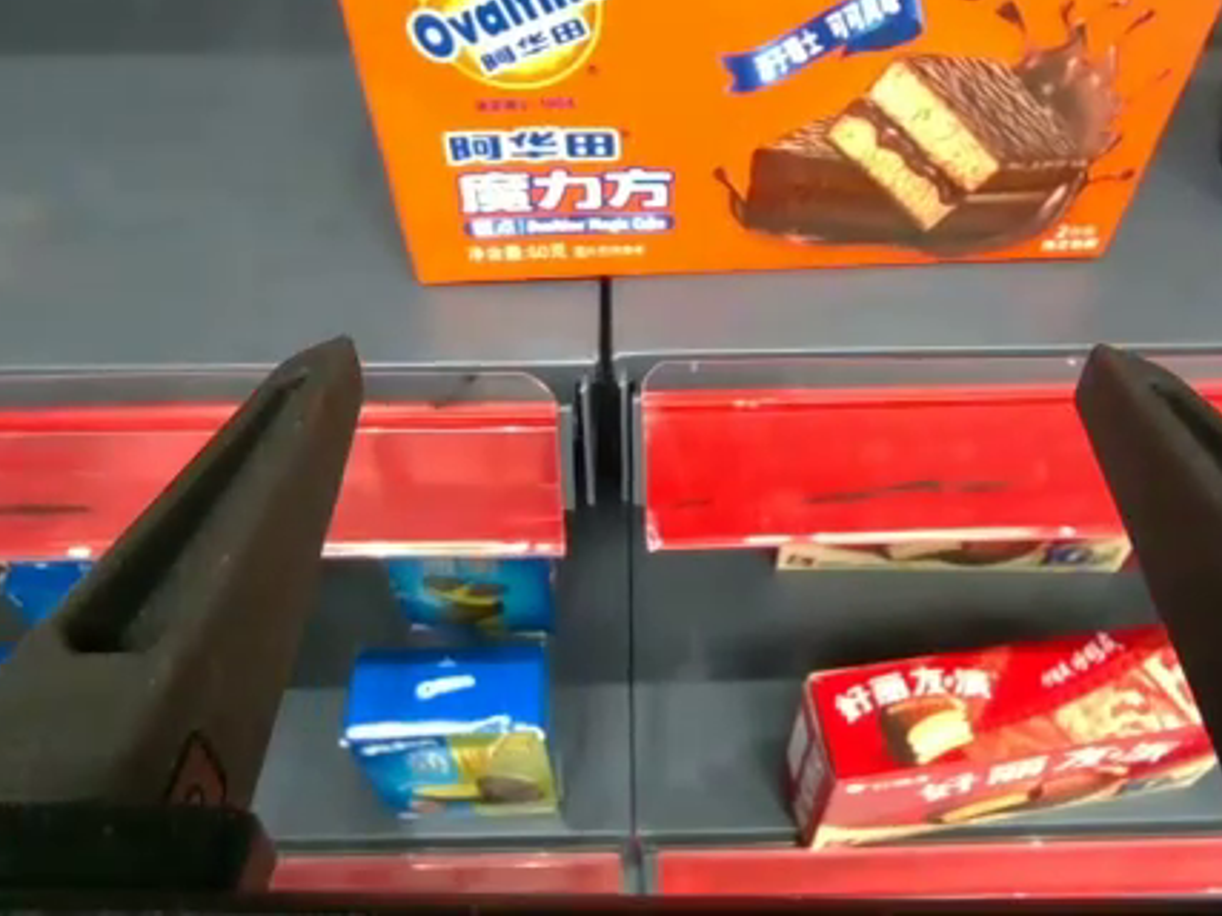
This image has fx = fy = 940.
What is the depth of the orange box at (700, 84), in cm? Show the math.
Actual size ≈ 17.6 cm
Edges: (364, 84), (1180, 84)
Size in pixels = 1180 − 364 = 816 px
Depth = focal length × actual size / size in pixels = 940 × 17.6 / 816 = 20.3 cm
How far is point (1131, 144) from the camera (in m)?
0.216
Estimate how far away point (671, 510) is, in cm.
22.9
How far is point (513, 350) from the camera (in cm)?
22.8
